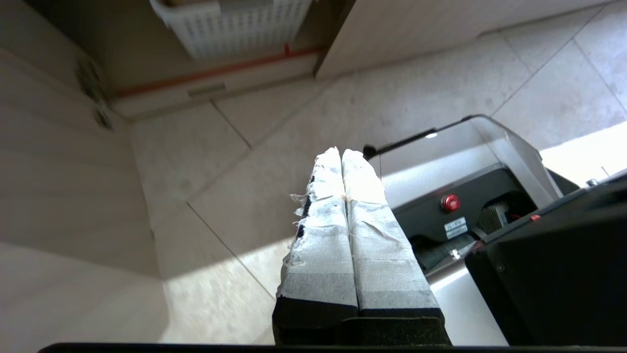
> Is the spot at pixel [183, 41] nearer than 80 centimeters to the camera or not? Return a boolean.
true
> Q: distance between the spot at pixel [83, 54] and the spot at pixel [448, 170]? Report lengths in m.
approx. 0.639 meters
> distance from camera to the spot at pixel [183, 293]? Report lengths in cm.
approx. 67.4 centimeters
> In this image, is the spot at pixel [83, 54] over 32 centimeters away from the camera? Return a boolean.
true
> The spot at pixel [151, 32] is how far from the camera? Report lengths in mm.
approx. 602 millimeters
